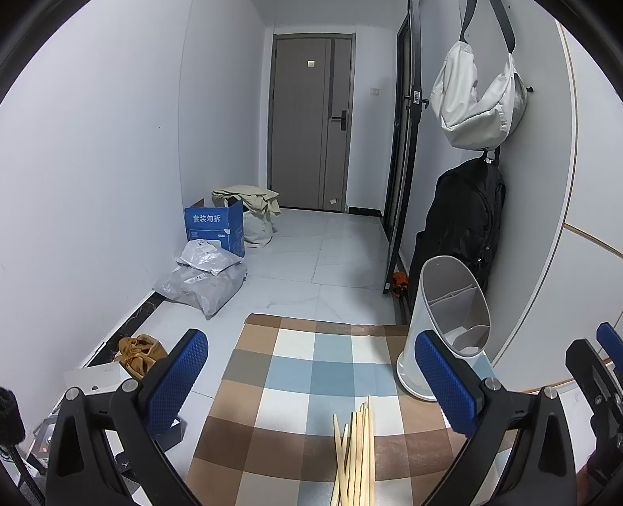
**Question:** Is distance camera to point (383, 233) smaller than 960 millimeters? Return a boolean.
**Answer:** false

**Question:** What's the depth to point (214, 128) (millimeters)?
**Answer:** I'd estimate 1415 millimeters.

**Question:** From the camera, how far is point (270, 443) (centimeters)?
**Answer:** Maybe 21.6 centimeters.

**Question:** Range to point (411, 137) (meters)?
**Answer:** Roughly 0.882 meters from the viewpoint.

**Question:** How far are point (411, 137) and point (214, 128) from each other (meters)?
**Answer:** Somewhere around 1.251 meters.

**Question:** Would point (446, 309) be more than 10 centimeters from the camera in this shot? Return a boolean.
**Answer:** true

